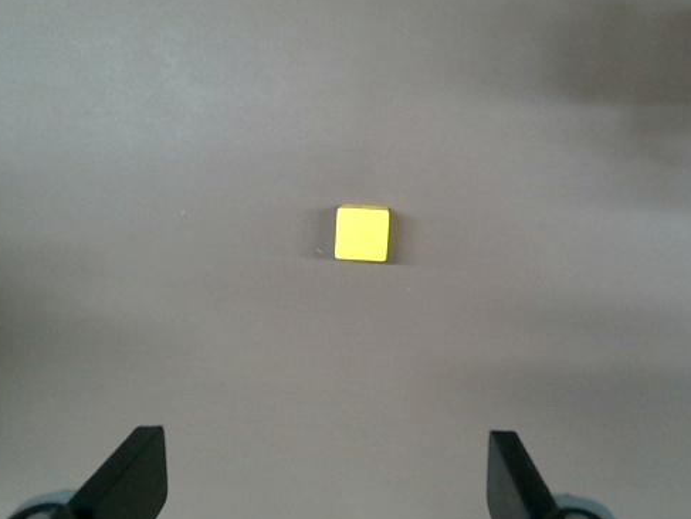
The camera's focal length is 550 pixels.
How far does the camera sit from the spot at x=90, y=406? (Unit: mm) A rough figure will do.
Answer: 634
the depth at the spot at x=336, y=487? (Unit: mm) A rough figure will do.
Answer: 623
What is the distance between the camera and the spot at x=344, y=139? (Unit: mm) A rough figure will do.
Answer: 562
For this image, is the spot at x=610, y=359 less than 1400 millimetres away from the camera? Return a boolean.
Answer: True
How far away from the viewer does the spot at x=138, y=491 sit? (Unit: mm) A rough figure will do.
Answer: 137
